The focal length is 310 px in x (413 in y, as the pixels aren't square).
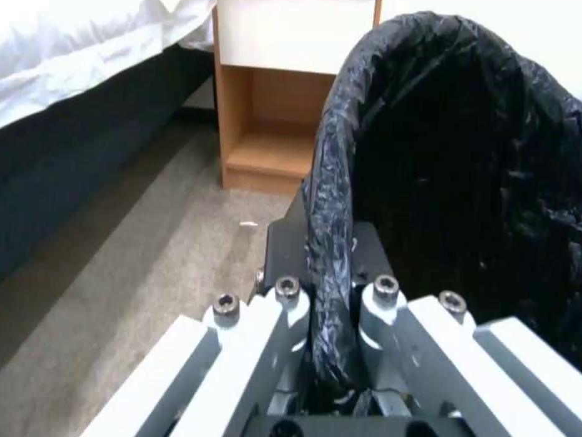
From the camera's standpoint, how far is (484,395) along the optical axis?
0.058 metres

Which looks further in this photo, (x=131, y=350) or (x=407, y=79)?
(x=131, y=350)

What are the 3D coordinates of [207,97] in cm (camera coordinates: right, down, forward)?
(-33.8, -36.6, 122.5)

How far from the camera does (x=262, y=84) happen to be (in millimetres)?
1081

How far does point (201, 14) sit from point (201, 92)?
23.48 inches

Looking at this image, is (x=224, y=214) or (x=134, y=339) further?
(x=224, y=214)

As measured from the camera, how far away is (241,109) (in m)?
0.962

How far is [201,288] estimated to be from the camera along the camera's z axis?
2.163 ft

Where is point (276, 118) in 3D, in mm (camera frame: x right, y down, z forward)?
(-53, -274, 1120)

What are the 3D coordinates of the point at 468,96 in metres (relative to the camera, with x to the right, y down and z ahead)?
(0.103, -0.053, 0.177)

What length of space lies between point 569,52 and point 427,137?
118.4 centimetres

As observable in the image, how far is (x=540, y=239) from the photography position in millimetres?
206

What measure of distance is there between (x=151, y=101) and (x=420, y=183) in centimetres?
64.0

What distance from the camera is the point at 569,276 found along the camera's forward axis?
198 mm

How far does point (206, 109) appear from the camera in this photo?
1242 millimetres

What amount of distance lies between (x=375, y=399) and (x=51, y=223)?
1.727ft

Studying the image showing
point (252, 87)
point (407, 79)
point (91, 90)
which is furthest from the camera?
point (252, 87)

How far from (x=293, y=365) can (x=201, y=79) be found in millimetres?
953

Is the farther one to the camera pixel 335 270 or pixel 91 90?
pixel 91 90

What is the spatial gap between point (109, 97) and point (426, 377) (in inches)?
24.09

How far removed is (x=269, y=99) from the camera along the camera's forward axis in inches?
43.35

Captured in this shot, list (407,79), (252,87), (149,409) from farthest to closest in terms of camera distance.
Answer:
1. (252,87)
2. (407,79)
3. (149,409)

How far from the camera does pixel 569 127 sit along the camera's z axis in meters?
0.176
